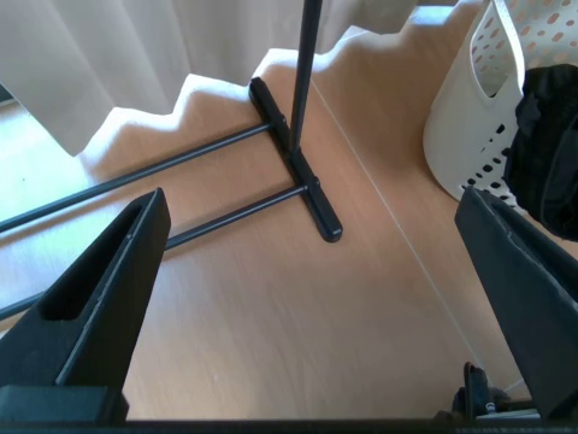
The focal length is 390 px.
Prompt: Between the spot at pixel (364, 45) and the spot at pixel (137, 91), which is further from where the shot was taken?
Response: spot at pixel (364, 45)

Prompt: Checking: how far is the spot at pixel (169, 261) from my camera right now in cm?
Response: 78.7

Prompt: Which is nearest the camera out of the spot at pixel (277, 364) and the spot at pixel (155, 151)?
Response: spot at pixel (277, 364)

Prompt: How far back from the lens is the spot at pixel (259, 170) in cm?
Response: 86.7

Prompt: What depth would a depth sensor at the camera report for the spot at pixel (182, 201) in cm?
Response: 83.0

